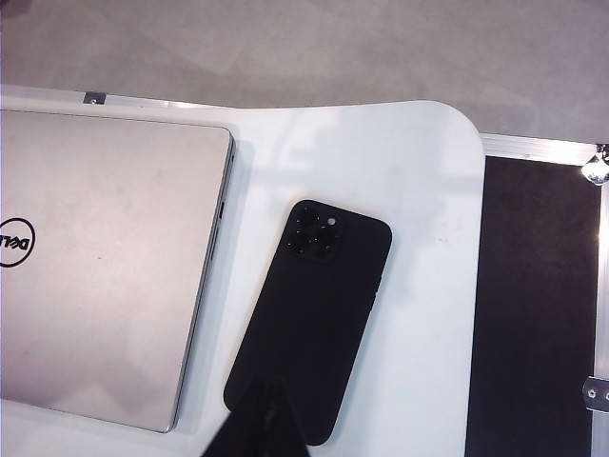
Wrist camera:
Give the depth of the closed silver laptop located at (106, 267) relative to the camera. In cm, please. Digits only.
32.9
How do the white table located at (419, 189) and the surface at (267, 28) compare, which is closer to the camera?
white table located at (419, 189)
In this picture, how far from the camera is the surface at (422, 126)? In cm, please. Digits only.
34.2
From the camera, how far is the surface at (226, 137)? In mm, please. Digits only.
343
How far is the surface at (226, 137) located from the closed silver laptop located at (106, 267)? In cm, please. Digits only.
13.5
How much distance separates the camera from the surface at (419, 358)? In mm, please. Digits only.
300
